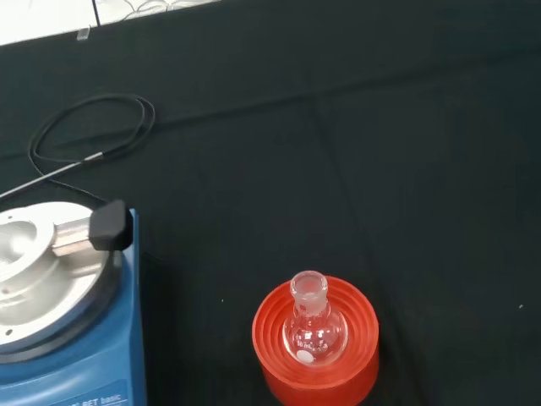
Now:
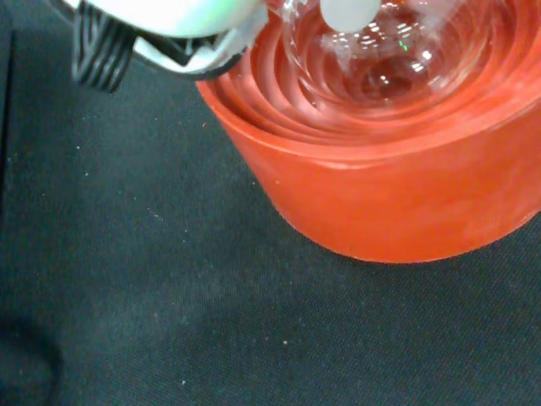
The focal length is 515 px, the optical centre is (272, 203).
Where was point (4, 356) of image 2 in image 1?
out of view
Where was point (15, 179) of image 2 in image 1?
[148, 345]
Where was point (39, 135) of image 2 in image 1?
[159, 324]
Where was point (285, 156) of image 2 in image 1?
[278, 381]
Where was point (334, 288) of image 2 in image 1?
out of view
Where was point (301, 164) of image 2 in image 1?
[282, 385]
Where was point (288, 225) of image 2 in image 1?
[270, 393]
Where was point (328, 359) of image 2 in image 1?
out of view
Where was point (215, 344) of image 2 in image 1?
out of view
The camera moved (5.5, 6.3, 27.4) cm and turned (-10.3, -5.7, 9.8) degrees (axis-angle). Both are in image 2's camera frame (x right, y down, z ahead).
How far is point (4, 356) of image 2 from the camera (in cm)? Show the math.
In image 1: out of view, so can't triangulate
Depth by eye ≈ 16.3 cm
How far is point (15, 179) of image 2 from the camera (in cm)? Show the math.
In image 1: (148, 345)
Lens distortion: small
Corrected for the turn = (148, 345) rotated by (10.3, 5.7, -9.8) degrees = (221, 262)
Parallax in x = 221 - 15 = 206 px
Pixels from centre = 221 - 272 = -51 px
Depth = (focal length × move right - pixels from centre × move ahead) / parallax = (515 × 5.5 - (-51) × 27.4) / 206 = (2832.5 - (-1397.4)) / 206 = 4229.9 / 206 = 20.5 cm
